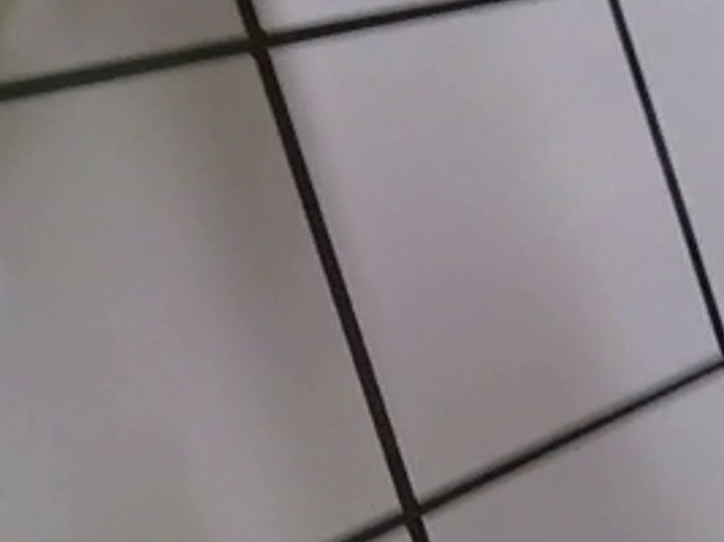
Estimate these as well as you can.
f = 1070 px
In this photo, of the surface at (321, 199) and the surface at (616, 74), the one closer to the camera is the surface at (321, 199).
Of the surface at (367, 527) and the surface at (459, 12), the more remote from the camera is the surface at (459, 12).
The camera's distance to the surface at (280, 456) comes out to 0.204 m.
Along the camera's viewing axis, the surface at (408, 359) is 0.221 m out.
